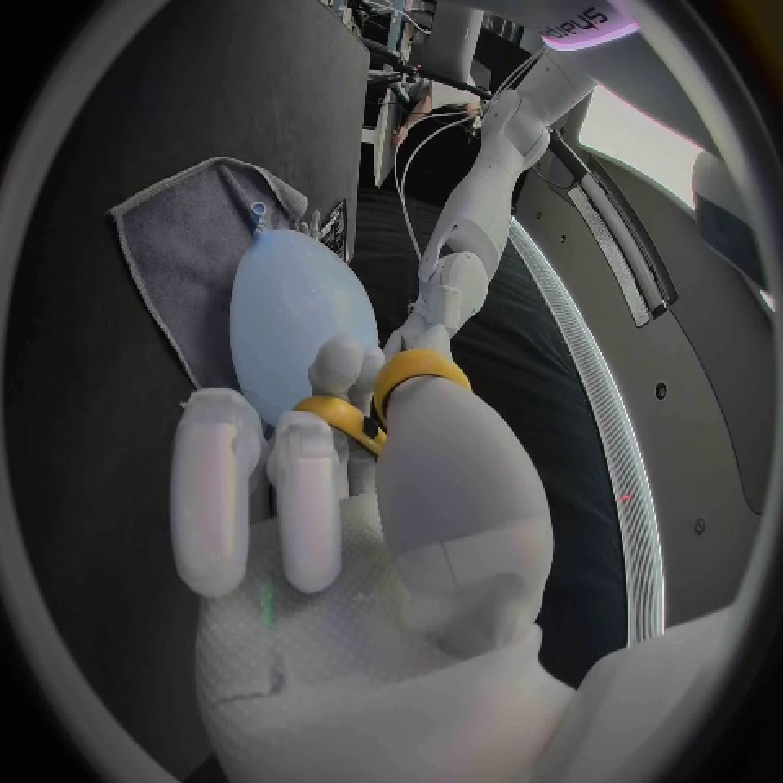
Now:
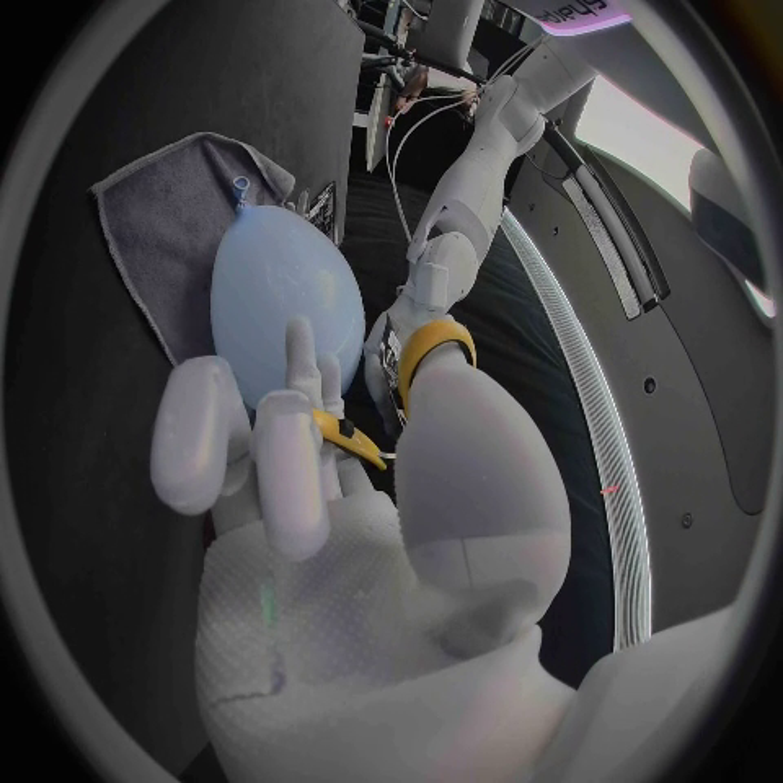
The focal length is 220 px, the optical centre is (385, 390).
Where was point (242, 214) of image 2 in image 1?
[259, 238]
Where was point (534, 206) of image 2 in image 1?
[540, 214]
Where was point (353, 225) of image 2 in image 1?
[362, 240]
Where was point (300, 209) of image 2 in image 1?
[313, 228]
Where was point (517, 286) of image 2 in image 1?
[526, 295]
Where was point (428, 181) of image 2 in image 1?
[435, 194]
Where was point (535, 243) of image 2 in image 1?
[543, 252]
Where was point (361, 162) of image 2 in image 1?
[369, 177]
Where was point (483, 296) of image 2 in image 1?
[493, 307]
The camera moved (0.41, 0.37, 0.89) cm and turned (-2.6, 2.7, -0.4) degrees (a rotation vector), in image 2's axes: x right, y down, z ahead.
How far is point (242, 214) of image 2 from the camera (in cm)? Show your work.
Same point in image 1: (259, 238)
Lens distortion: too large to triangulate
Estimated depth ≈ 14.3 cm
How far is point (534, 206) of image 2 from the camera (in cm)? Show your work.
Same point in image 1: (540, 214)
Lens distortion: too large to triangulate
Estimated depth ≈ 167.3 cm
